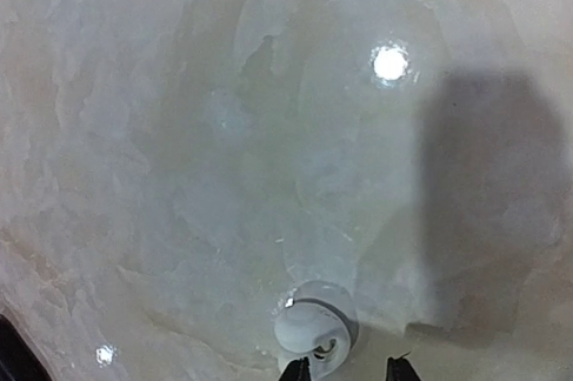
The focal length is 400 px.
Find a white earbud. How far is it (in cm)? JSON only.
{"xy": [312, 331], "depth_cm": 11.6}
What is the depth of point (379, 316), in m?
0.12
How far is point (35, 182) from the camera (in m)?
0.14
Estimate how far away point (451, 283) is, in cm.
10.9
